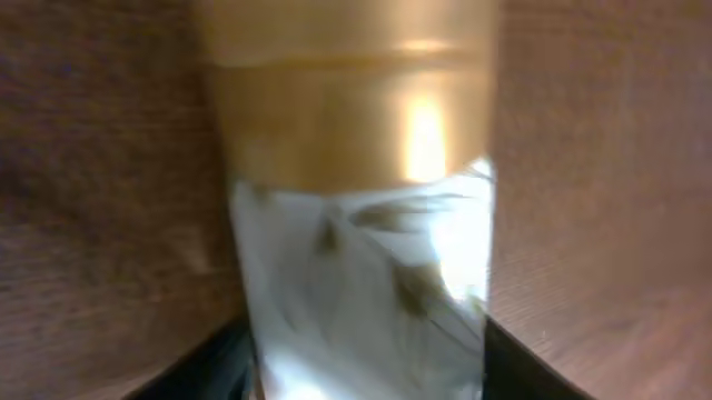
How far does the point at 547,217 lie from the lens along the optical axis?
0.15 meters

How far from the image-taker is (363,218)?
0.09 metres

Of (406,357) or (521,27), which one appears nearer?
(406,357)

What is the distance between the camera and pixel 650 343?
0.848 feet

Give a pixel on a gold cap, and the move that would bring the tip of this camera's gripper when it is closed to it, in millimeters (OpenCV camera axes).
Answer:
(346,101), offset (-1, -58, -8)

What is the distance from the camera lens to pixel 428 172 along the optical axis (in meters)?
0.11

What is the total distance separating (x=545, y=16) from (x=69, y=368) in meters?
0.17

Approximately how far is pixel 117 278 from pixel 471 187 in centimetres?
10.7

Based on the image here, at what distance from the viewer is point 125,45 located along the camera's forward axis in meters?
0.07

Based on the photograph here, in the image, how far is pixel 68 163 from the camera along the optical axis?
0.228ft

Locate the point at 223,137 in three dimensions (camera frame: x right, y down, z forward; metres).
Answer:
(-0.029, -0.014, 0.082)

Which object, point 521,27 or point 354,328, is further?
point 521,27

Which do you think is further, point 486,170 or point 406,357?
point 486,170

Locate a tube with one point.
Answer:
(356, 267)

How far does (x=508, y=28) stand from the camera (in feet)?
0.39

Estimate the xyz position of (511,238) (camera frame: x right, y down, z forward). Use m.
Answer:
(0.064, 0.016, 0.146)

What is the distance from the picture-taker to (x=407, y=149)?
98 mm

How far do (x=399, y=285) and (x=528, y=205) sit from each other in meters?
0.09
